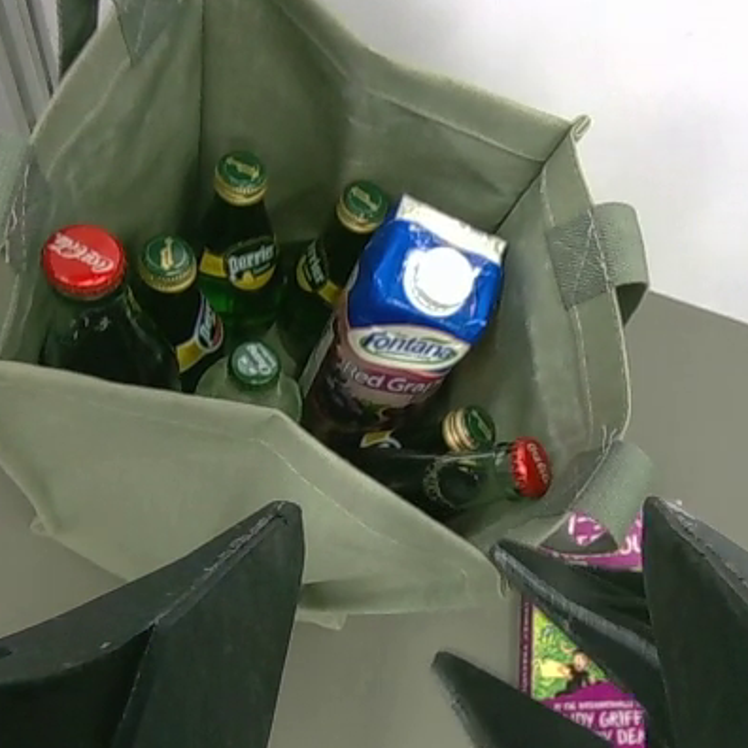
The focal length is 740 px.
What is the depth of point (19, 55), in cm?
52.9
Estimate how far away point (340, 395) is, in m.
0.447
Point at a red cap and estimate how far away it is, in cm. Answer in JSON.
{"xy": [84, 255], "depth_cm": 26.7}
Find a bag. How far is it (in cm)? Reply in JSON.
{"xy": [214, 61], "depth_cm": 38.5}
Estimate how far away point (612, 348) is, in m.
0.323
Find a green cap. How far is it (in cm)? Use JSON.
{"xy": [167, 259], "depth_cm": 38.3}
